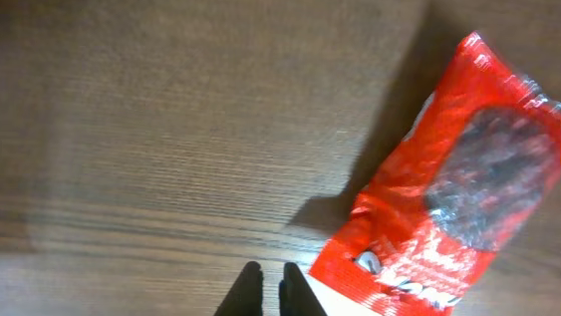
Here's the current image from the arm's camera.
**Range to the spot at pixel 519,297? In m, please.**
0.262 metres

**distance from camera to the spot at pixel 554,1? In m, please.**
0.207 metres

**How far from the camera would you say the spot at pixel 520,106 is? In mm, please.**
197 millimetres

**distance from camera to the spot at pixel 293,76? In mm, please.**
199 millimetres

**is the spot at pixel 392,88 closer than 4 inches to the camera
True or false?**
false

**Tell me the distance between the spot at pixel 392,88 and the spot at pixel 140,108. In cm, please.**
15.7 centimetres

